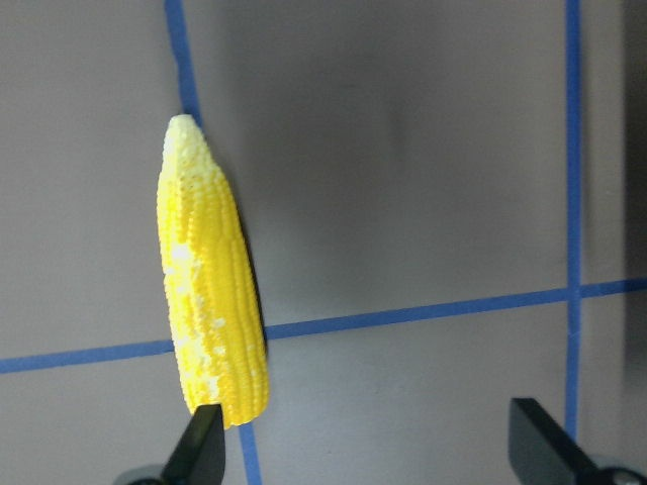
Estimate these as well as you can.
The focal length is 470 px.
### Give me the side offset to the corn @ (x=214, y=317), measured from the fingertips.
0.07 m left, roughly.

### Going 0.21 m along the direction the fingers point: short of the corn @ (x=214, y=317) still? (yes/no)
No.

